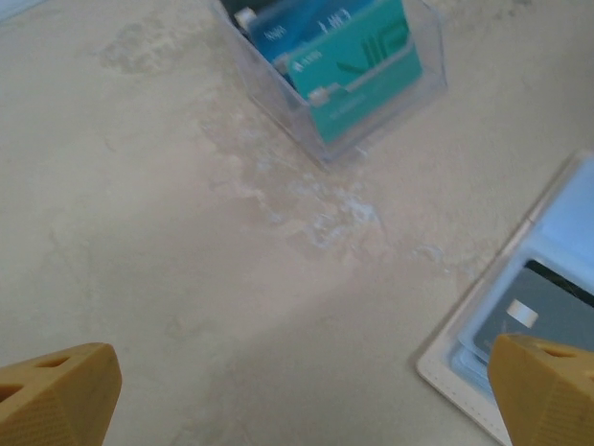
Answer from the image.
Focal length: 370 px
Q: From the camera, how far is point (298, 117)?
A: 23.2 centimeters.
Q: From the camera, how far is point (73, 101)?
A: 30.6 centimeters.
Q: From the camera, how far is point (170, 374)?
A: 19.4 centimeters.
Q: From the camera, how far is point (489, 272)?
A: 19.2 centimeters.
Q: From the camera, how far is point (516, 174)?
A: 21.6 centimeters.
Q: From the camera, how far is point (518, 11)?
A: 27.4 centimeters.
